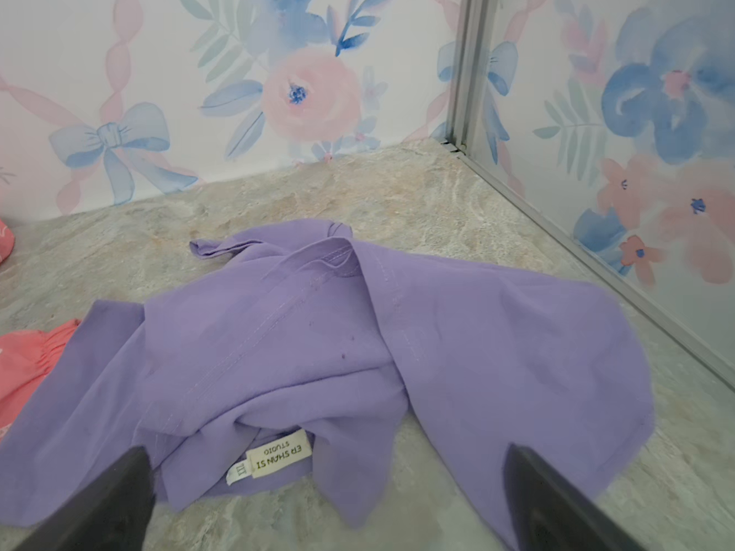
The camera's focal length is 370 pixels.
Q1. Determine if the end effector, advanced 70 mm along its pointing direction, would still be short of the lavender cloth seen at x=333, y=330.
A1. yes

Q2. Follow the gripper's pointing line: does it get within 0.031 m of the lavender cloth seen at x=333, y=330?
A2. no

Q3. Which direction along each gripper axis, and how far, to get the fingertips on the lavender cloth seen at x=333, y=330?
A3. 5 mm to the right, 71 mm down and 145 mm forward

